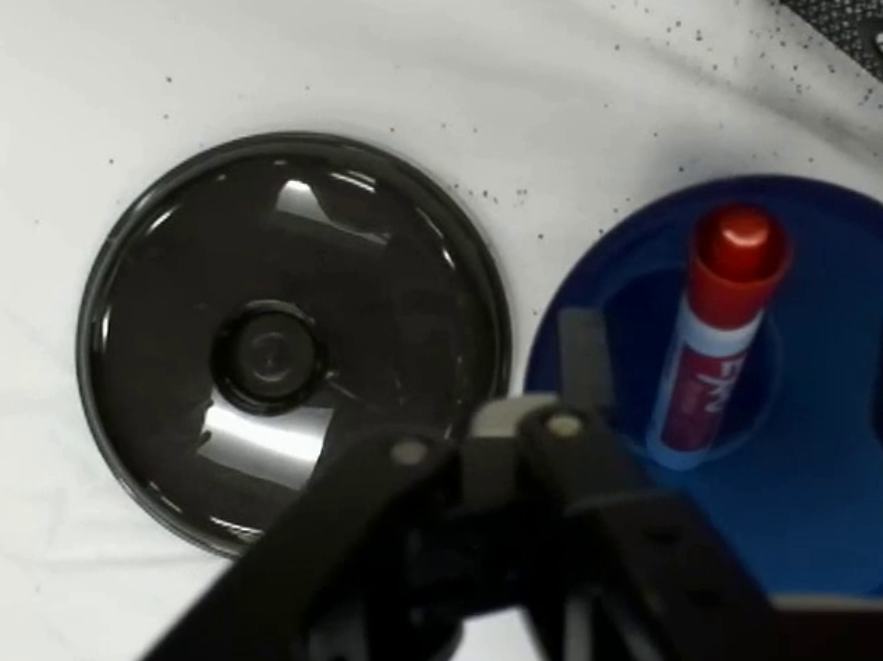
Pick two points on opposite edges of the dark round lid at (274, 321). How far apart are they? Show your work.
Real size ~ 11.8 cm
Opposite edges: (90, 425), (465, 216)
Size in pixels = sqrt((465 - 90)**2 + (425 - 216)**2) = 429 px
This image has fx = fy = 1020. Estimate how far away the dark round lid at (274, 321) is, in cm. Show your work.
Depth = focal length * real size / size in pixels = 1020 * 11.8 / 429 = 28.1 cm
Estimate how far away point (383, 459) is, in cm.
11.7
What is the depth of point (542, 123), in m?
0.290
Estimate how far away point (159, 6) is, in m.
0.289
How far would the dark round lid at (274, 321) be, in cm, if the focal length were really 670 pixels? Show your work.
Depth = focal length * real size / size in pixels = 670 * 11.8 / 429 = 18.4 cm
